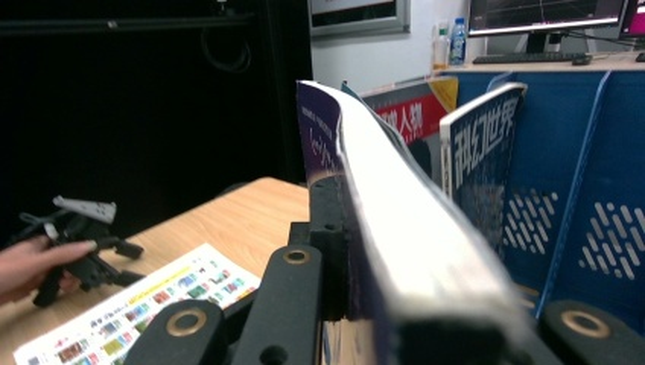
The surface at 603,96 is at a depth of 30 cm.
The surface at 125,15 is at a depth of 127 cm.
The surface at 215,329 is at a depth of 6 cm.
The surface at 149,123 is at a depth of 148 cm.
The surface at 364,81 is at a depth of 173 cm.
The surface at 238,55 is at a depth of 171 cm.
